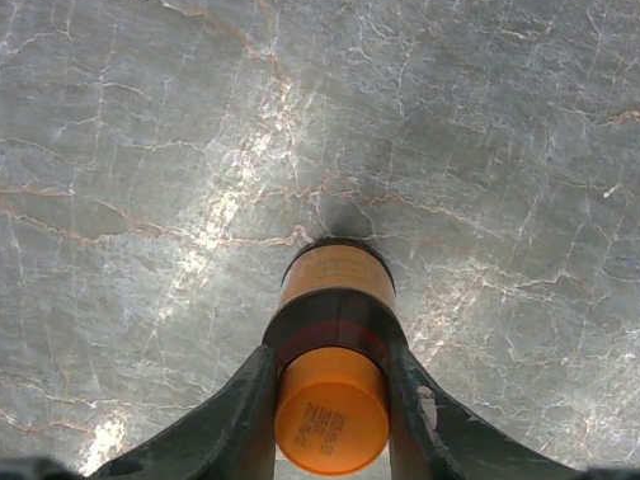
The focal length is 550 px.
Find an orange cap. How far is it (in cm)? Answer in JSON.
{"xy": [333, 427], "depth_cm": 12.6}
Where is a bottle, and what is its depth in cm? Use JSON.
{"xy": [333, 332], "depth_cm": 15.2}
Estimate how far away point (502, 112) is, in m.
0.20
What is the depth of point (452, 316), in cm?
22.6
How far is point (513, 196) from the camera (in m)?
0.21
